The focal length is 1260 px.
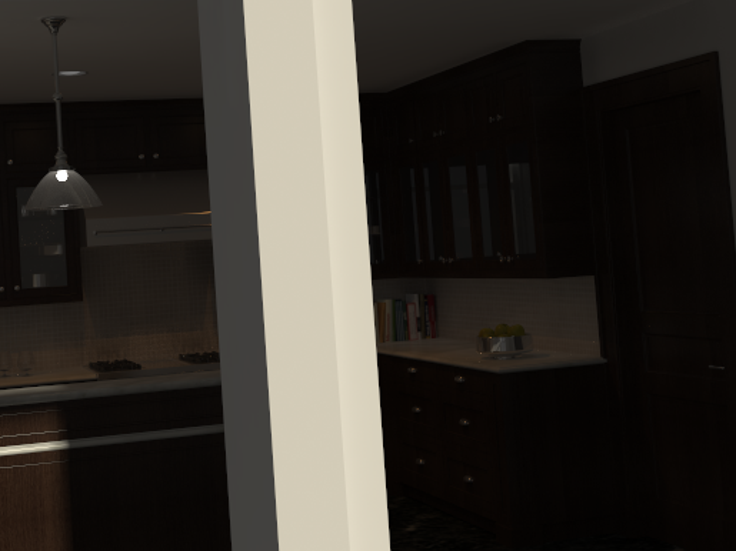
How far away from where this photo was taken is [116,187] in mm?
7747

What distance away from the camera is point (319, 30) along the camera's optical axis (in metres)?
1.16

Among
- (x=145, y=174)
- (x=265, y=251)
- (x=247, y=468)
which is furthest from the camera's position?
(x=145, y=174)

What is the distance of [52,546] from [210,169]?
3.89 metres

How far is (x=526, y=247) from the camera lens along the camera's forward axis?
6.86 metres

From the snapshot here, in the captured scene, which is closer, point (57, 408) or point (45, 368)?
point (57, 408)

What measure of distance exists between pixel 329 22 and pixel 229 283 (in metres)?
0.26

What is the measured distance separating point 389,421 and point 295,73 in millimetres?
7087

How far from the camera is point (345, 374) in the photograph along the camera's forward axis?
117cm

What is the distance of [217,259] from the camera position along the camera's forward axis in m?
1.20

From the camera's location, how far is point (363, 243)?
3.88 feet

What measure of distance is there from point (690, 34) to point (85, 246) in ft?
12.3

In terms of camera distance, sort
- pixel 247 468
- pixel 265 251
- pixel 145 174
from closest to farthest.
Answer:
pixel 265 251 → pixel 247 468 → pixel 145 174

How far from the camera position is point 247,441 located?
1149mm

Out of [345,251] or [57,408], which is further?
[57,408]

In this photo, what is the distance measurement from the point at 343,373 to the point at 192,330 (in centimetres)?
725

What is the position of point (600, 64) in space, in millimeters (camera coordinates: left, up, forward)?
(-1200, 1092, 6580)

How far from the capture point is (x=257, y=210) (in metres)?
1.08

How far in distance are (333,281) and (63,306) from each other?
7118mm

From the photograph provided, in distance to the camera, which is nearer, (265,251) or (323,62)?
(265,251)

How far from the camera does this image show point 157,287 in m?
8.24

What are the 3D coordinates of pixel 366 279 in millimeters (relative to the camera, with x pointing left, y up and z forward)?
(2, -3, 1183)

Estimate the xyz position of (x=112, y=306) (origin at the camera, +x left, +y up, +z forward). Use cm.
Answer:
(166, -20, 813)
